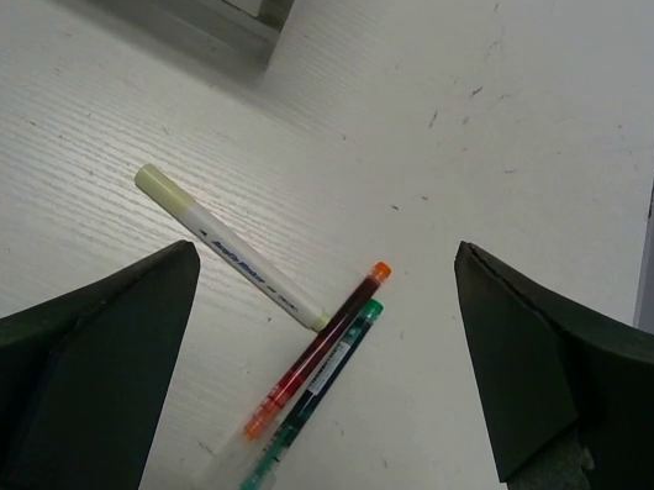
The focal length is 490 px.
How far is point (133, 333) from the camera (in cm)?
10.6
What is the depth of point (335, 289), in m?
0.265
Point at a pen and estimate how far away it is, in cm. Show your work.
Location: (163, 190)
Edges: (139, 170), (324, 326)
Size in pixels = sqrt((324 - 139)**2 + (326 - 170)**2) = 242 px
Physical size ~ 12.3 cm
Depth = focal length * physical size / size in pixels = 490 * 12.3 / 242 = 24.9 cm
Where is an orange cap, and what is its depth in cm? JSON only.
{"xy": [383, 270], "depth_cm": 27.0}
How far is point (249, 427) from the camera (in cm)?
23.1
